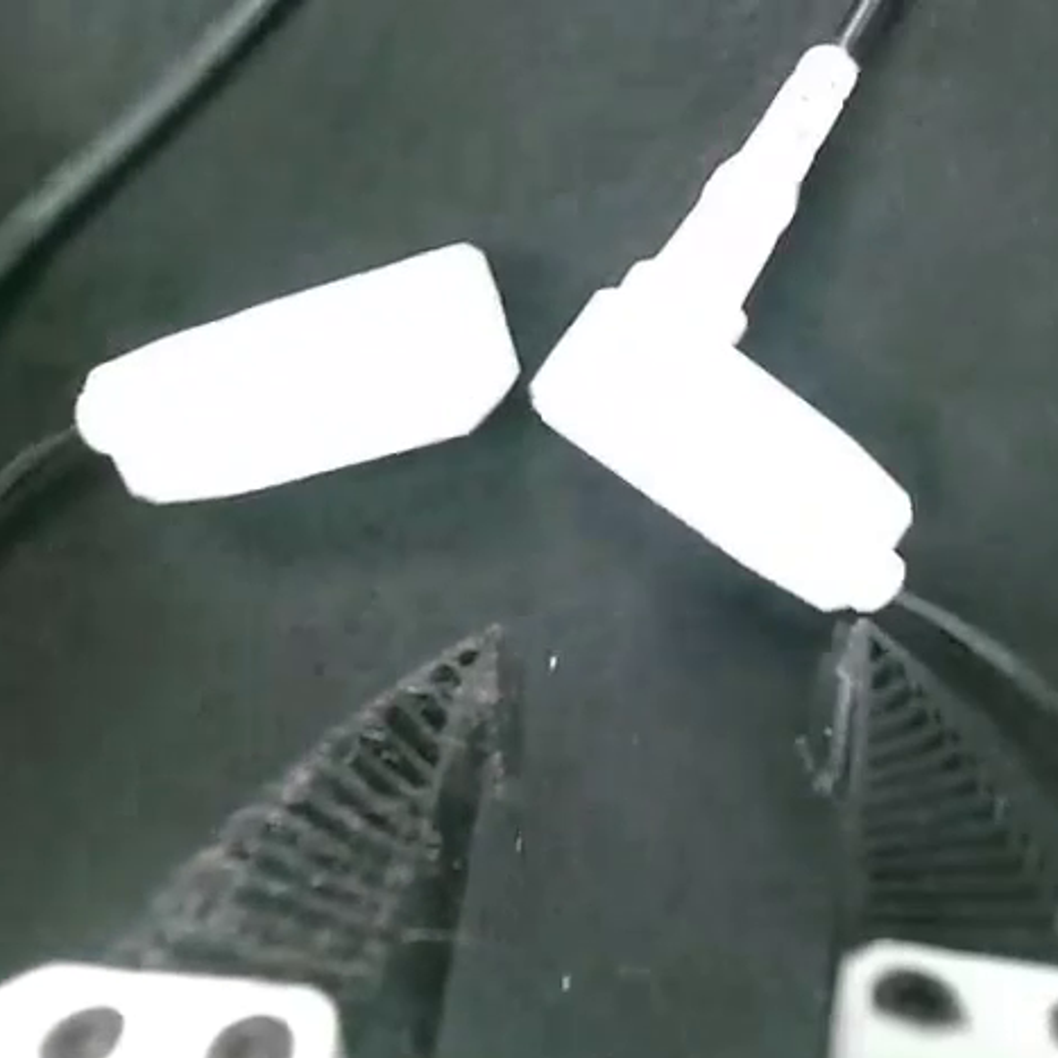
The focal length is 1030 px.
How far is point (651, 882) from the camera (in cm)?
17.4
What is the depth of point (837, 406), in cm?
15.3
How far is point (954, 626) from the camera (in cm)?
16.2
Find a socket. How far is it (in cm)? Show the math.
Location: (297, 399)
Edge pixels: (96, 452), (507, 324)
Size in pixels = sqrt((507 - 96)^2 + (452 - 324)^2) = 430 px
Real size ≈ 5.5 cm
Distance = focal length * real size / size in pixels = 1030 * 5.5 / 430 = 13.2 cm
